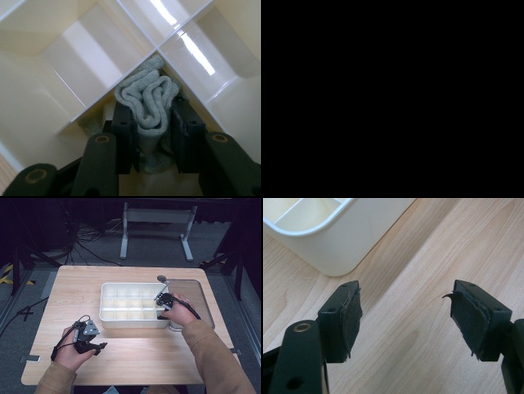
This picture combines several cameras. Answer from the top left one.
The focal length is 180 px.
depth to the point at (203, 20) (centimeters) ... 12.8
camera depth of the point at (240, 89) (centimeters) ... 12.9
nearest to cam (the point at (129, 38)|the point at (12, 28)) ... point at (12, 28)
